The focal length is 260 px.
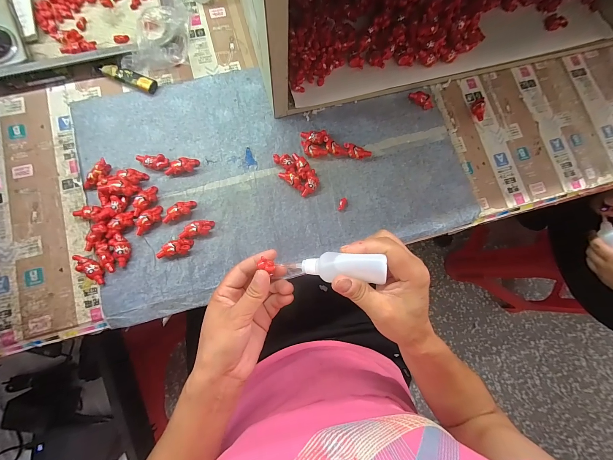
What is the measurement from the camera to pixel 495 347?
103.9 cm

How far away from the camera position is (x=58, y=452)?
480mm

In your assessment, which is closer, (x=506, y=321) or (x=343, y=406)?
(x=343, y=406)

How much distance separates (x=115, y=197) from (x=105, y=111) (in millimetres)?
126

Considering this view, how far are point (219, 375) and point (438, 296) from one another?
1029 mm

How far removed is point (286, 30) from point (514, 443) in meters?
0.480

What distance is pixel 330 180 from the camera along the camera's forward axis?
357 mm

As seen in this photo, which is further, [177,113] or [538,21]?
[538,21]

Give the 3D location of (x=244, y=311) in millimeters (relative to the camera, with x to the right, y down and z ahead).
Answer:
(-63, 82, 260)

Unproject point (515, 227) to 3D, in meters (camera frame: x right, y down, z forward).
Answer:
(0.735, -0.010, 0.909)

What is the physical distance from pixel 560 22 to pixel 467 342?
3.376 feet

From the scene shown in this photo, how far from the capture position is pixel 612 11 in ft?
1.357

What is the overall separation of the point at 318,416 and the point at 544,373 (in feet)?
4.126

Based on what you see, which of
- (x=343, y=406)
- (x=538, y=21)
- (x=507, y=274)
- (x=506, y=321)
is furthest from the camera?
(x=506, y=321)

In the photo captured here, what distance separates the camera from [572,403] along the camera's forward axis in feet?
3.329

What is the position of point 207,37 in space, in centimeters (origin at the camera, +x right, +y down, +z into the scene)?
(-14.5, -28.2, 37.8)

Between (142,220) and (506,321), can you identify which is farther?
(506,321)

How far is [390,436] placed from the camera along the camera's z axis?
0.230 meters

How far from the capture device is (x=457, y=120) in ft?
1.263

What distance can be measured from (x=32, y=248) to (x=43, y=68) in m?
0.232

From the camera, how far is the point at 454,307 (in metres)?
1.054

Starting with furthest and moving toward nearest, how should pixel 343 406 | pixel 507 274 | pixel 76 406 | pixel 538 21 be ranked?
1. pixel 507 274
2. pixel 76 406
3. pixel 538 21
4. pixel 343 406

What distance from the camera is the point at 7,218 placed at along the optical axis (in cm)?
31.4
